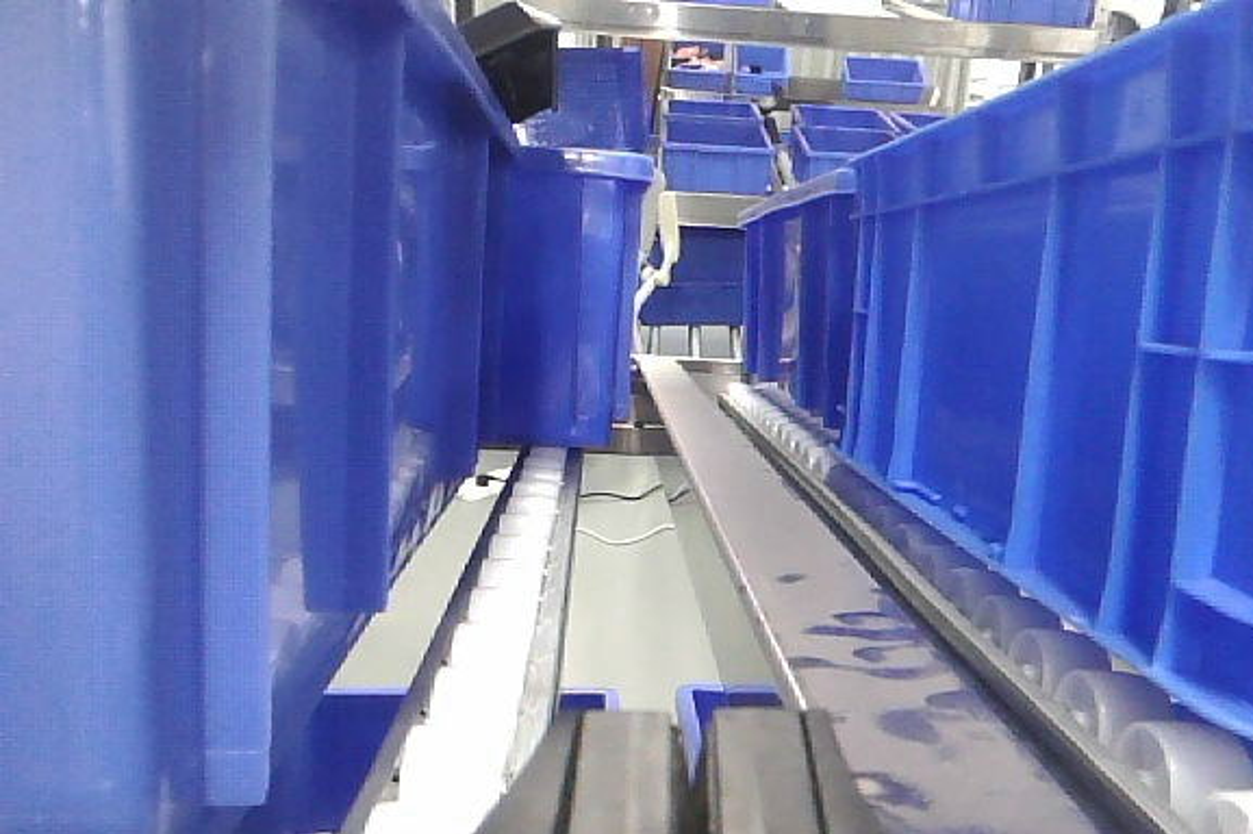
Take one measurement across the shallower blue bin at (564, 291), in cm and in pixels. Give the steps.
True span ~ 17.3 cm
Opposite edges: (554, 444), (575, 151)
Apparent span = sqrt((575 - 554)**2 + (444 - 151)**2) = 294 px
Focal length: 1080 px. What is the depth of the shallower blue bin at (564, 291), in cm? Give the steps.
Distance from the camera = focal length * true span / apparent span = 1080 * 17.3 / 294 = 63.6 cm
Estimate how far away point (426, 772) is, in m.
0.257
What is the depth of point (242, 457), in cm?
18.9
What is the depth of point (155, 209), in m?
0.167
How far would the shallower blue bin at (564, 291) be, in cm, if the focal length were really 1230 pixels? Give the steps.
Distance from the camera = focal length * true span / apparent span = 1230 * 17.3 / 294 = 72.4 cm
